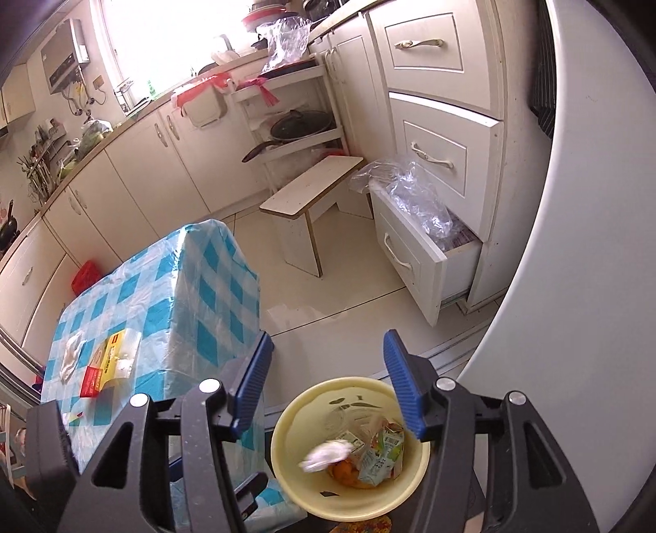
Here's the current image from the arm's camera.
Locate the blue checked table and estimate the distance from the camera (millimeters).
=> (x=172, y=295), 299 mm
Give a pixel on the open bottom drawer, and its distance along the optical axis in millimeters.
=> (x=410, y=254), 520 mm
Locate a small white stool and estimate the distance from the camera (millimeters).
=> (x=311, y=192), 730 mm
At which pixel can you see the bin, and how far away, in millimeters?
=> (x=295, y=483), 272 mm
